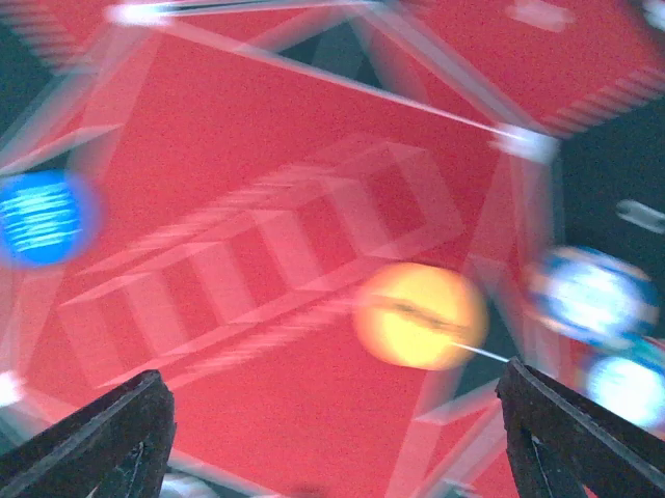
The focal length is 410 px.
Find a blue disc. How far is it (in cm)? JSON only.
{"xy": [47, 206], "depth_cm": 20.3}
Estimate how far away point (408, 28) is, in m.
0.202
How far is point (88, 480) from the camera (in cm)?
6.6
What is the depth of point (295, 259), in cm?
20.0
